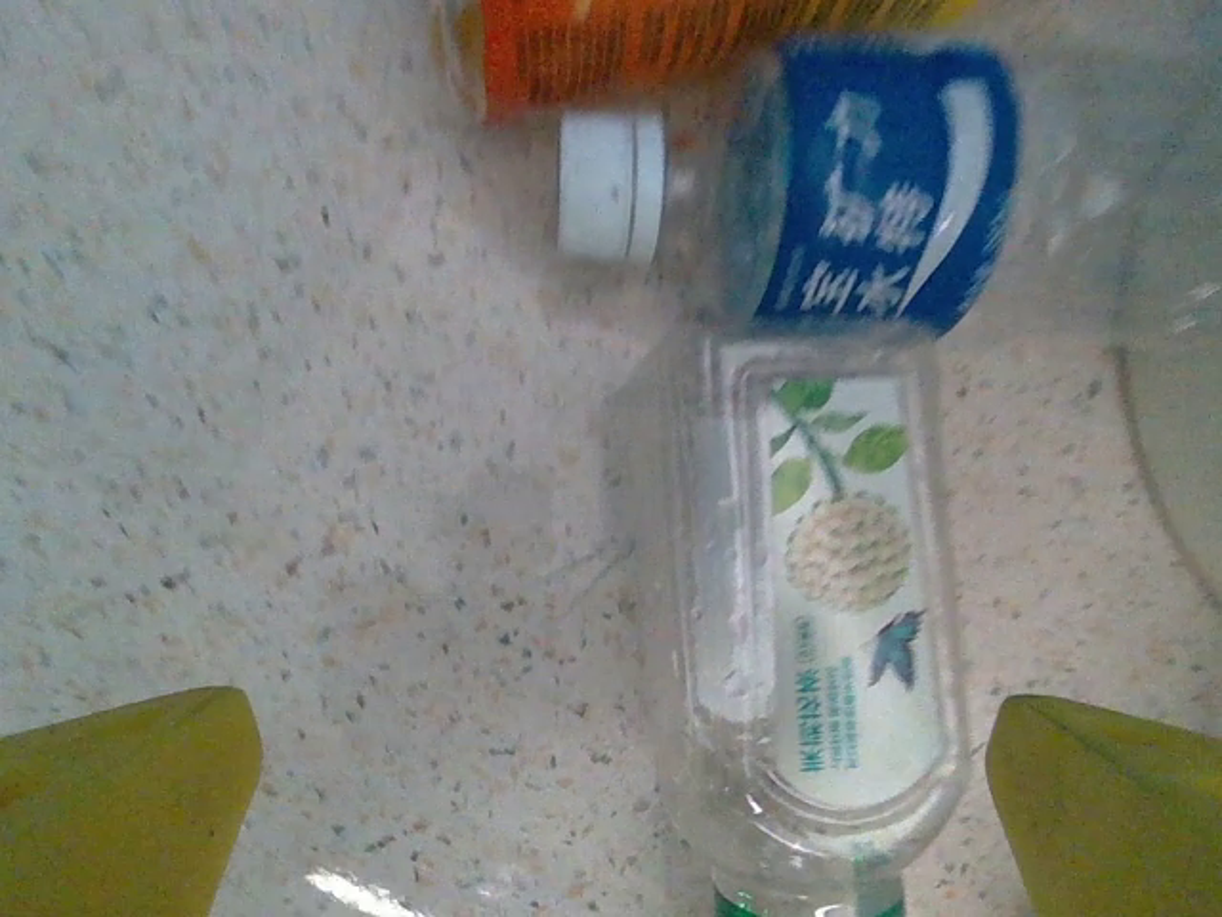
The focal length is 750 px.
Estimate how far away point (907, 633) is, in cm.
13.7
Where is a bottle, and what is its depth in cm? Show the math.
Pixel: (875, 176)
Opposite edges: (887, 317), (897, 40)
Size in pixels = √((897 - 887)² + (317 - 40)²) = 277 px
Actual size ≈ 5.5 cm
Depth = focal length × actual size / size in pixels = 750 × 5.5 / 277 = 14.9 cm
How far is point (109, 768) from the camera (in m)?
0.069
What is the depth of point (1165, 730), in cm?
7.8
